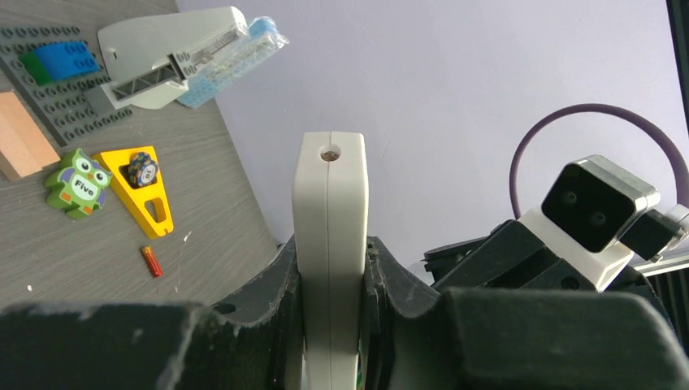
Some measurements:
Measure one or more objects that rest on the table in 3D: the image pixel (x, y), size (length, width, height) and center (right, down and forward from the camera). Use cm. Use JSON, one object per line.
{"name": "green owl toy", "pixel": [78, 188], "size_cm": [6.6, 5.3, 1.9], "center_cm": [-29.4, -0.8, 38.0]}

